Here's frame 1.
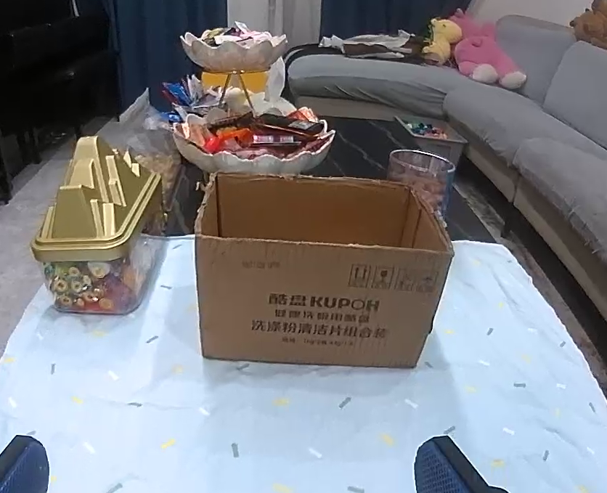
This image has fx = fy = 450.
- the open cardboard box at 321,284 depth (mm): 401
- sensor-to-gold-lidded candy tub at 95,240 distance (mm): 450
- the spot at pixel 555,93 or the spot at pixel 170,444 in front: spot at pixel 170,444
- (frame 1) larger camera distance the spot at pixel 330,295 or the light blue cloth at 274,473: spot at pixel 330,295
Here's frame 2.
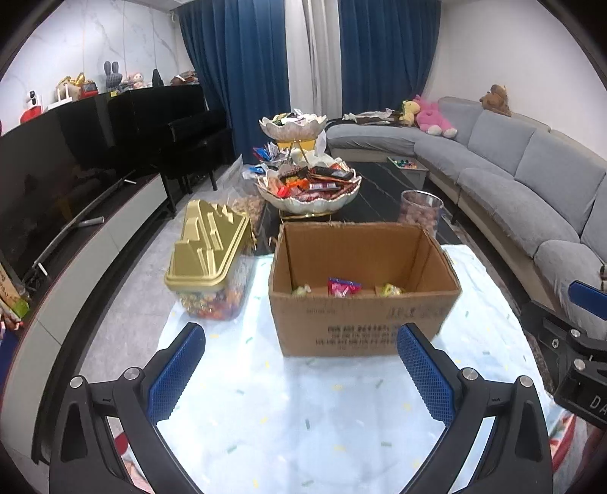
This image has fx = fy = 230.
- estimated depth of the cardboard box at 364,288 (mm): 435
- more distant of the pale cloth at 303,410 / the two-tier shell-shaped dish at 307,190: two-tier shell-shaped dish
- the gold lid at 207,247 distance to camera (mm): 369
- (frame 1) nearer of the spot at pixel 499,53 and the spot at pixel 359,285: spot at pixel 359,285
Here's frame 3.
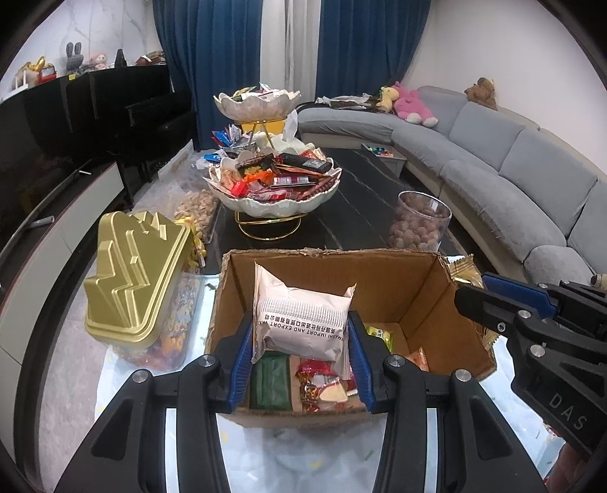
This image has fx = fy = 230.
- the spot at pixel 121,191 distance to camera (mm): 1189
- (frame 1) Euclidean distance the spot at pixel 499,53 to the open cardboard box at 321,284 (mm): 2470
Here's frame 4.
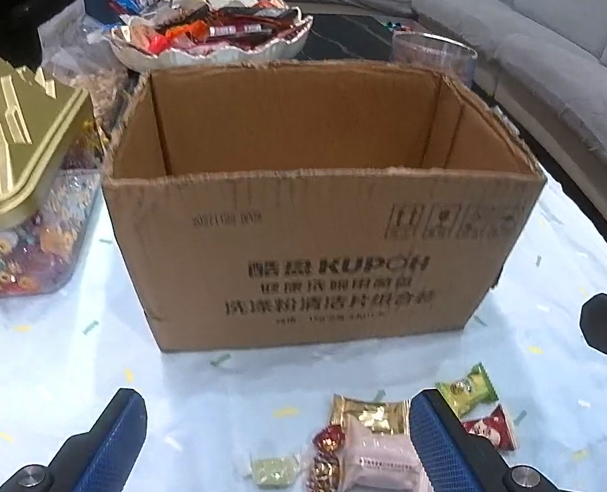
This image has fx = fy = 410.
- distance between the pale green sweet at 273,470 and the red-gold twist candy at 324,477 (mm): 32
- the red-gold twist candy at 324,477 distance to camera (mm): 210
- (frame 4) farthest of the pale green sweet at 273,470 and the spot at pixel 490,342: spot at pixel 490,342
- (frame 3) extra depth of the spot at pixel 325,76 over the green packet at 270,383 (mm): 1660
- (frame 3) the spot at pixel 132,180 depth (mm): 1377
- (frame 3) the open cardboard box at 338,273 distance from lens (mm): 243
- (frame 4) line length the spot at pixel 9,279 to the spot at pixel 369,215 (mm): 299
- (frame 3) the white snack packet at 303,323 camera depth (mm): 99
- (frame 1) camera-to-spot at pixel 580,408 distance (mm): 429
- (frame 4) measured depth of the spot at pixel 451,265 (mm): 238
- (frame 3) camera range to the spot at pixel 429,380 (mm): 67
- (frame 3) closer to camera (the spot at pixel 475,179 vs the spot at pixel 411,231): spot at pixel 411,231
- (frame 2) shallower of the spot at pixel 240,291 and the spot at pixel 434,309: spot at pixel 434,309
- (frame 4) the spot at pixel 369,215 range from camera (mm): 199
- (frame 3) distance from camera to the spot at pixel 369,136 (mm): 1618
